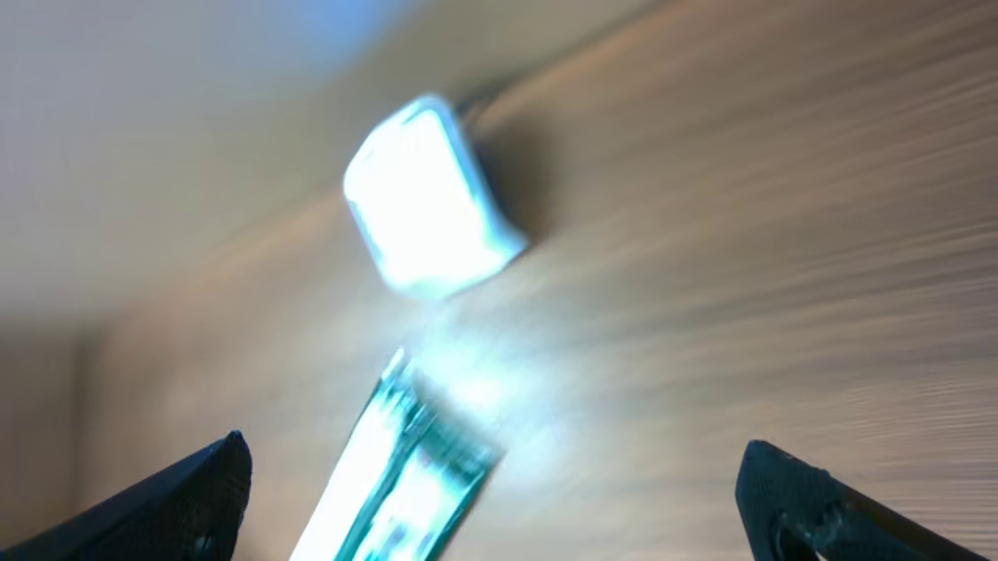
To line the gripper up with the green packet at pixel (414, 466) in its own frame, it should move 73mm to the left and 268mm down.
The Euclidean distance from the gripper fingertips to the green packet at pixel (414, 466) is 385mm.
